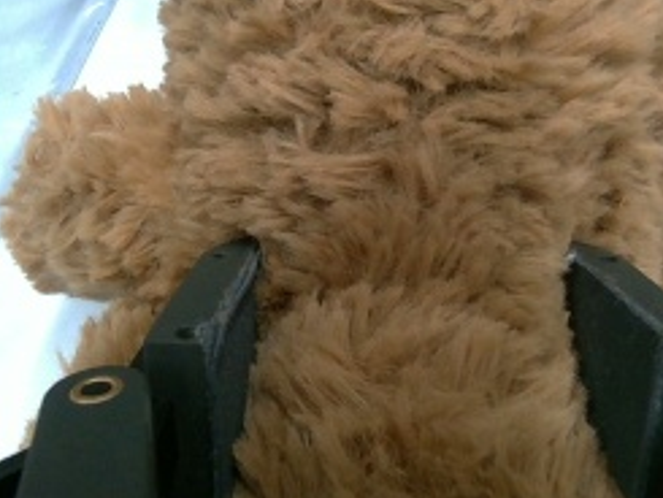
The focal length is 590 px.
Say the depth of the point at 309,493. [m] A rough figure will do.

Around 0.09 meters.

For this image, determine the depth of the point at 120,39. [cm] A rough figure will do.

Looks like 28 centimeters.

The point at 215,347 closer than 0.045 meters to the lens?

no

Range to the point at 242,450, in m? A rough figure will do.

0.09 meters or so.

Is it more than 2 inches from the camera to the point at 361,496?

yes

